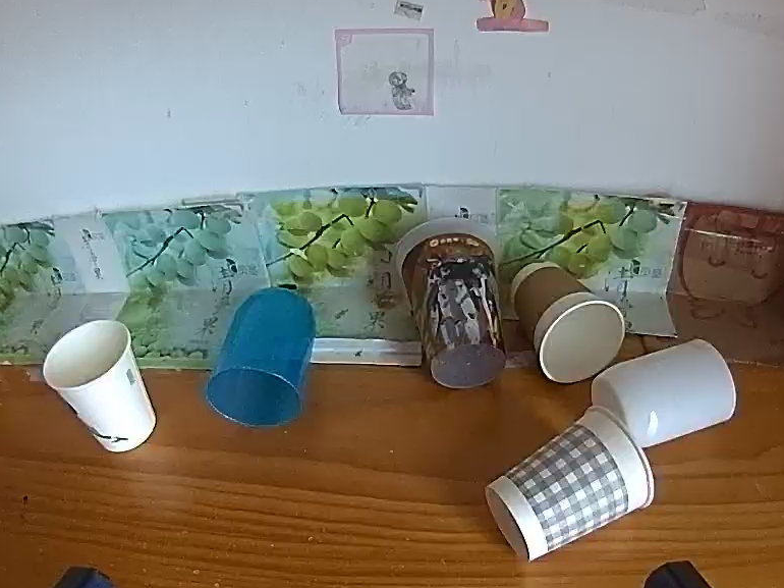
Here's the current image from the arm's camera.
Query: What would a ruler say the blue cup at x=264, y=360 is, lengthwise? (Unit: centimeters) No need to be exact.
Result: 11
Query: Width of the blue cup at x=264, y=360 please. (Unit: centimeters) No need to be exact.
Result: 7
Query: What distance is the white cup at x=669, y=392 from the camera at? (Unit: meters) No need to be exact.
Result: 0.39
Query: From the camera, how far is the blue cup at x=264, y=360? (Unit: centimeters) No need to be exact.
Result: 44
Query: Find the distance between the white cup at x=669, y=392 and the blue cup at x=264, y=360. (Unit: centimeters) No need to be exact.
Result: 28
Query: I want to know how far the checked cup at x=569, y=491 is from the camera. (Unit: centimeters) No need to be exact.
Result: 34
